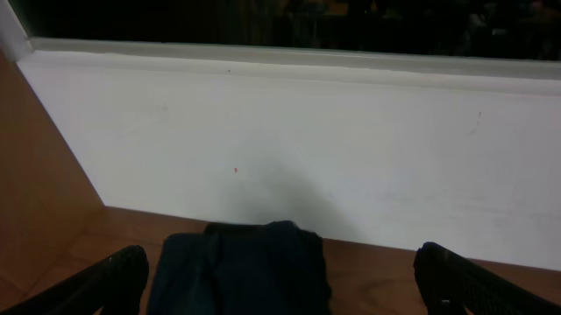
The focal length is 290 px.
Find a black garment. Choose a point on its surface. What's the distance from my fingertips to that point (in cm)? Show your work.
Where the fingertips would meet: pixel (280, 258), depth: about 9.5 cm
Black garment: pixel (244, 270), depth: about 46.1 cm
Ahead = object depth - fingertip depth = 46.1 - 9.5 = 36.6 cm
Right of the fingertips: about -6.3 cm
Down from the fingertips: about 15.0 cm
Straight-line distance = sqrt(ahead^2 + right^2 + down^2) = sqrt(36.6^2 + (-6.3)^2 + 15.0^2) = 40.1 cm
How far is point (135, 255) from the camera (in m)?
0.088
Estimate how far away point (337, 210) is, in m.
0.540
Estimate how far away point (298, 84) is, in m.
0.397
